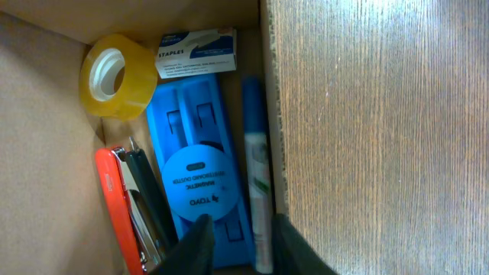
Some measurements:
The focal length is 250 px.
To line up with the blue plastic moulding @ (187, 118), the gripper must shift left.
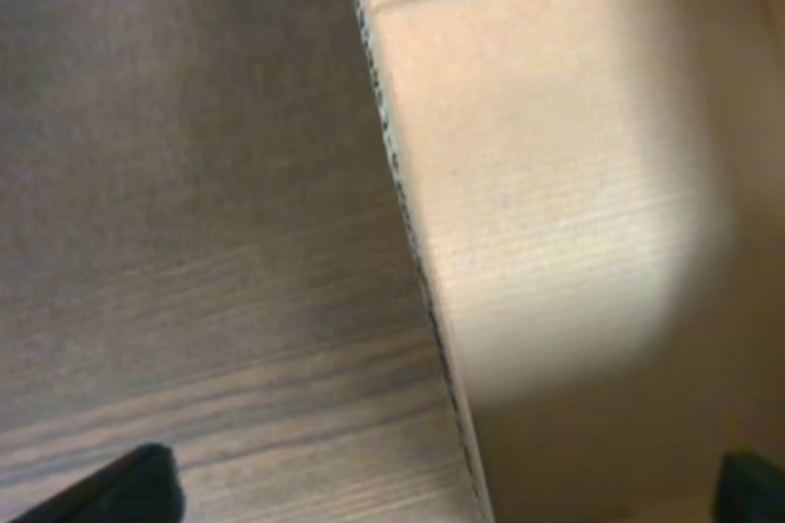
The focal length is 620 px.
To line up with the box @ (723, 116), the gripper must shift right.
